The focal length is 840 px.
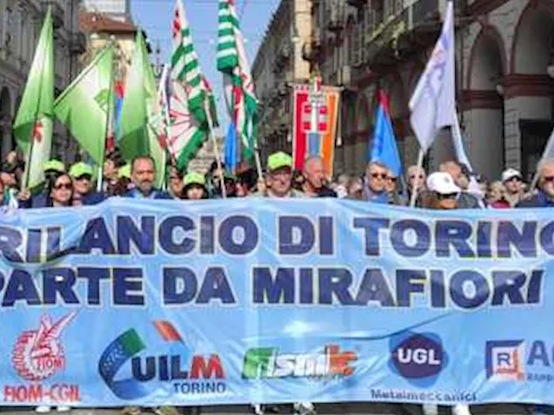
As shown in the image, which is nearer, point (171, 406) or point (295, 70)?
point (171, 406)

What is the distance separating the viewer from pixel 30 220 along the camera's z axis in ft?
18.8

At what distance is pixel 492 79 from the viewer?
25.1 metres

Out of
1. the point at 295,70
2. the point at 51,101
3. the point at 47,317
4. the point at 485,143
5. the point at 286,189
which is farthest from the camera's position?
the point at 295,70

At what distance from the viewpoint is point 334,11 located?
51713mm

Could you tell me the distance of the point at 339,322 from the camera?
5926mm

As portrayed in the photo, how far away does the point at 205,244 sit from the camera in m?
5.91

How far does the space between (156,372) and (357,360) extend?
137cm

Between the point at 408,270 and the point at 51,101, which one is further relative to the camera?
the point at 51,101

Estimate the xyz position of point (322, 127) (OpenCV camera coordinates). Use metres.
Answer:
(1.20, -2.14, 22.50)

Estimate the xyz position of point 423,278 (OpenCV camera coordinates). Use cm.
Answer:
(100, 48, 600)

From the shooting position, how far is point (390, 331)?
5950 mm

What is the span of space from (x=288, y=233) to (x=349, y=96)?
41144 millimetres

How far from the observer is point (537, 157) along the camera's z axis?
21.9 metres

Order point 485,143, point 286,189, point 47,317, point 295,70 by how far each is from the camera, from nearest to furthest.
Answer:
point 47,317
point 286,189
point 485,143
point 295,70

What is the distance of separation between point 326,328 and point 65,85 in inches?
2212

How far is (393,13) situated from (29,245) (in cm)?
3213

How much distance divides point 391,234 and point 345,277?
1.46ft

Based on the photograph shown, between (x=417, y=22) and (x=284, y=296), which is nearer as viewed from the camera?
(x=284, y=296)

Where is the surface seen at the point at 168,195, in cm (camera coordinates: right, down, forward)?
(-109, -12, 840)

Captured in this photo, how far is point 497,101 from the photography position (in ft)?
82.2

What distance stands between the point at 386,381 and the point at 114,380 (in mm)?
1843

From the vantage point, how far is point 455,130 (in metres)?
8.09
